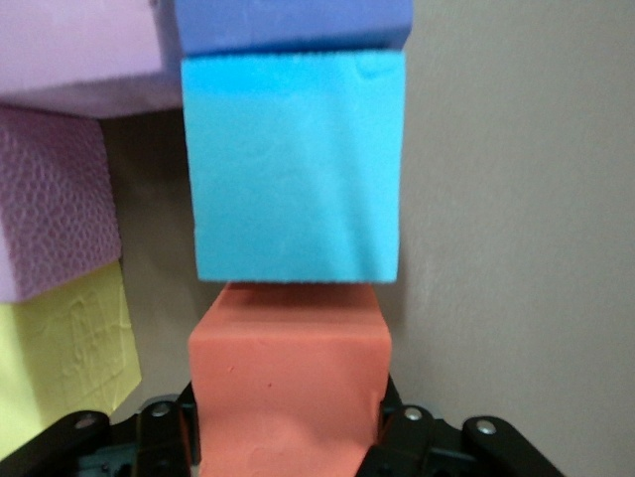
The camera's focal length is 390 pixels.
> How wide do my fingers need to spread to hold the light blue block located at (294,134)? Report lengths in millimetres. No need to be exact. Reply in plain English.
My estimate is 56 mm.
> which one closer to camera, the yellow block located at (69,360) or the orange block located at (290,360)? Reply in plain English.
The orange block, I think.
> Find the distance between the light blue block located at (294,134) and the camera. Report lengths in millimetres. No need to be exact. Reply in plain English.
The depth is 101 mm.
> How far from the camera would you say the pink block located at (58,223) is? Report lengths in millimetres. No need to be exact. Reply in plain English.
That's 132 mm.
